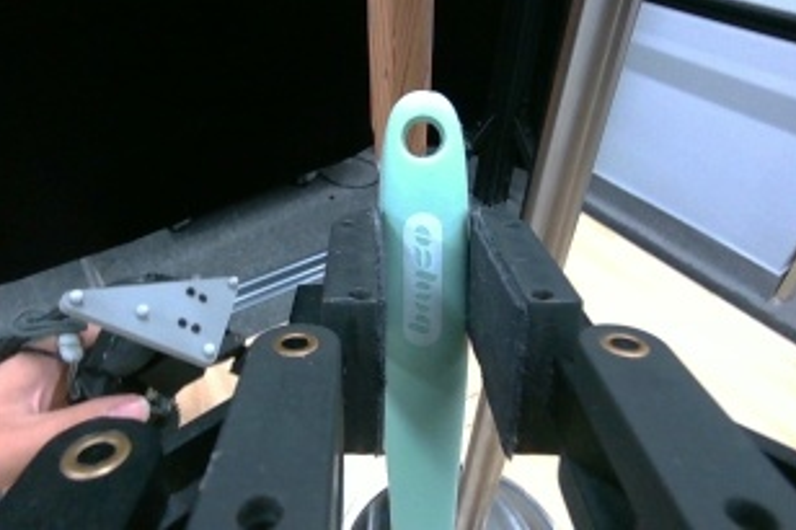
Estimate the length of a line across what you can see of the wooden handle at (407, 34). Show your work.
True size ≈ 1.9 cm
Endpoints: (370, 34), (432, 34)
Size in pixels = 432 − 370 = 62 px
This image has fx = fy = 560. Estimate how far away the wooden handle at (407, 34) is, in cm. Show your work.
Depth = focal length × true size / size in pixels = 560 × 1.9 / 62 = 17.2 cm
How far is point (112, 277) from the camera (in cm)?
141.7
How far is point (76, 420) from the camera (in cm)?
25.7
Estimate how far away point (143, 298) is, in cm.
26.4
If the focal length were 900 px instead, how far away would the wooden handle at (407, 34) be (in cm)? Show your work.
Depth = focal length × true size / size in pixels = 900 × 1.9 / 62 = 27.6 cm
